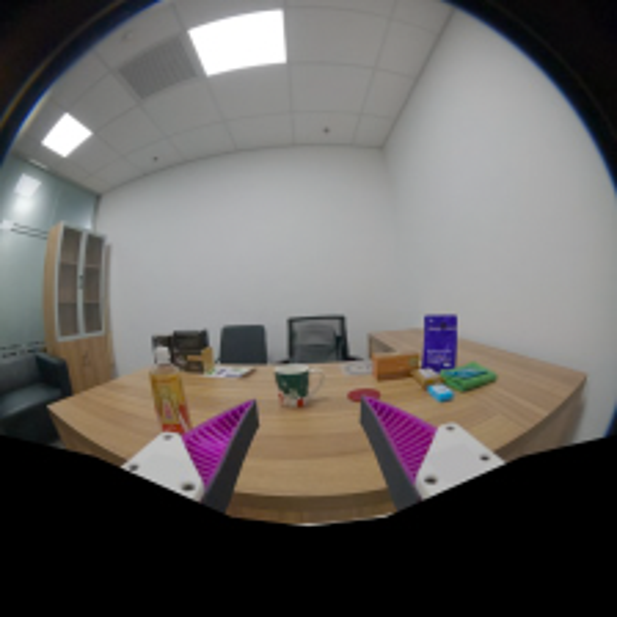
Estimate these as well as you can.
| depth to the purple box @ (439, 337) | 71.6 cm |
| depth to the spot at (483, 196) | 84.8 cm |
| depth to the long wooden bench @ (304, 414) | 51.8 cm |
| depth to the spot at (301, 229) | 205.4 cm |
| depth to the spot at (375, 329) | 211.4 cm |
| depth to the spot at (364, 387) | 67.9 cm |
